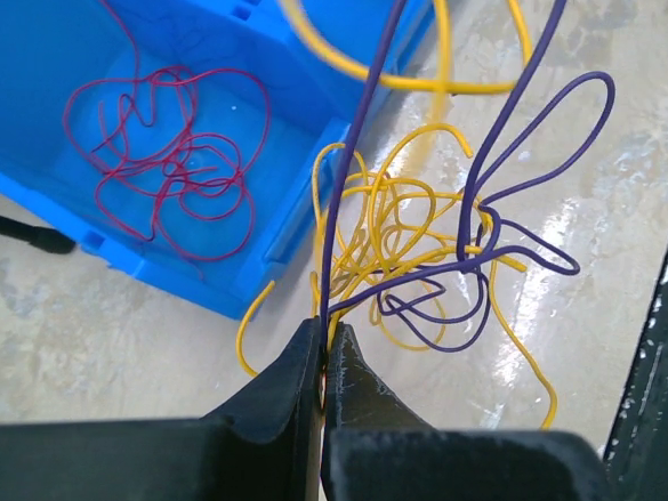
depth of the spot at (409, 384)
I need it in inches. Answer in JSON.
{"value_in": 11.6}

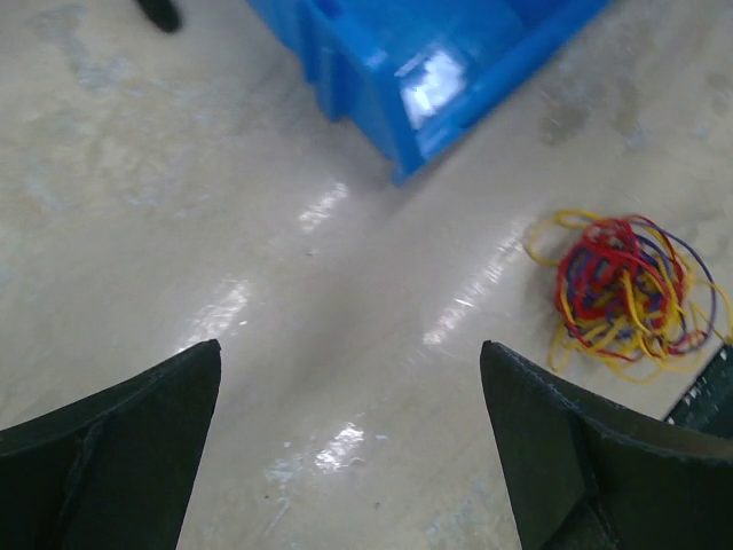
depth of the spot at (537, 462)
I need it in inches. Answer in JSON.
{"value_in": 3.9}

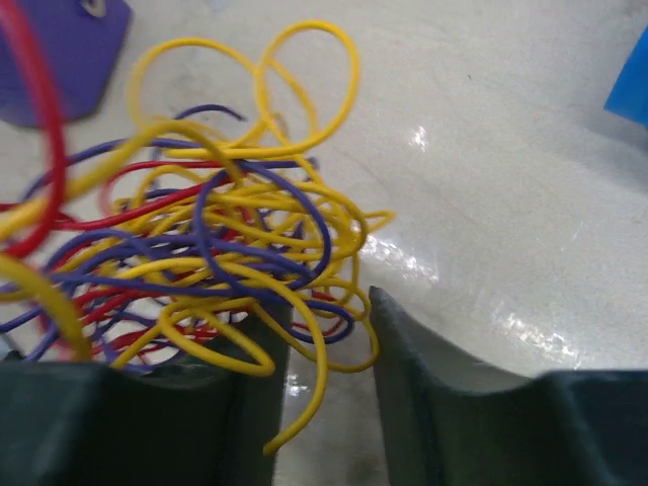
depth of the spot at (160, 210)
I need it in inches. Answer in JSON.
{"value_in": 4.6}

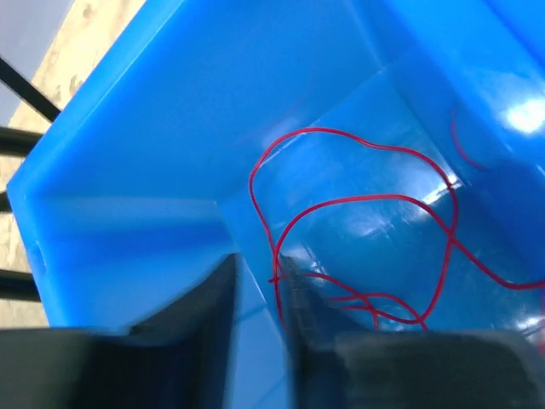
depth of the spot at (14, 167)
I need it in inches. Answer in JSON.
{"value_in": 13.7}

